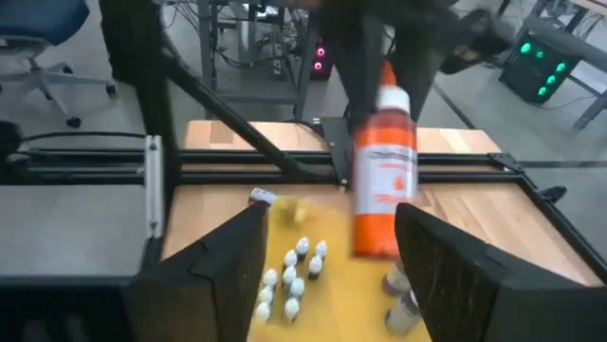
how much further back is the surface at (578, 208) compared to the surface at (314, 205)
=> Close to 1.42 meters.
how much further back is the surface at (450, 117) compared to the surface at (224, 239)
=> Close to 2.52 meters.
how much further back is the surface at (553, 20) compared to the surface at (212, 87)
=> Close to 1.29 meters.
